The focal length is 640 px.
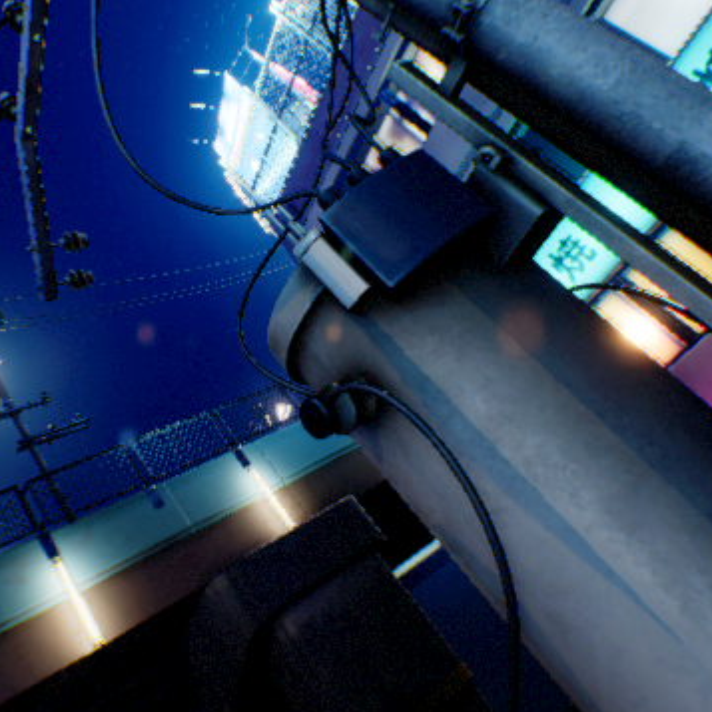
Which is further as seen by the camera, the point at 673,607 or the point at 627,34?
the point at 627,34

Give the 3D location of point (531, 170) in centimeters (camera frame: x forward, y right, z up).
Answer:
(174, 44, 48)

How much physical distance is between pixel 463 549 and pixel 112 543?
13.0 metres

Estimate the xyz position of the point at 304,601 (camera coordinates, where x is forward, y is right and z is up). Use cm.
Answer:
(1347, -118, -510)

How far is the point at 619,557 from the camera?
155 centimetres

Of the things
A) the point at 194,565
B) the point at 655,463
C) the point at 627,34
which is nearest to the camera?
the point at 655,463

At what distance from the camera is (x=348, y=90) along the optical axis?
2.65 metres

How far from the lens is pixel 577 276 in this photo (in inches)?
463

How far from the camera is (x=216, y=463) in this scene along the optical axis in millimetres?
15601

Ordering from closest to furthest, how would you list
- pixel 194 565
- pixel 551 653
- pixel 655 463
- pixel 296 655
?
pixel 655 463 → pixel 551 653 → pixel 296 655 → pixel 194 565

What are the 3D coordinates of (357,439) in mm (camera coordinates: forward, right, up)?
(1998, -10, -256)

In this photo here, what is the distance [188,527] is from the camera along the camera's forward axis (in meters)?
14.2

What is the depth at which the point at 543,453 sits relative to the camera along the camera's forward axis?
5.33ft

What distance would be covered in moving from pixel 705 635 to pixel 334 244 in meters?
1.24

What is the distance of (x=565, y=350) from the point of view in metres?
1.72

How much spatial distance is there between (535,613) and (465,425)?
1.56ft

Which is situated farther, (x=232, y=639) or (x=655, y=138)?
(x=232, y=639)

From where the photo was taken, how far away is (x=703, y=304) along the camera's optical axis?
158 centimetres

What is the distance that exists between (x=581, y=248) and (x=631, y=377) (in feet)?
34.4

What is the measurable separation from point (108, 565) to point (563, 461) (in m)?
13.2

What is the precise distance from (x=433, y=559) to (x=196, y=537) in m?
30.5

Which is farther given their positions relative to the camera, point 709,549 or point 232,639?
point 232,639

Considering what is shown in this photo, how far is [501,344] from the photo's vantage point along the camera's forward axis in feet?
5.64
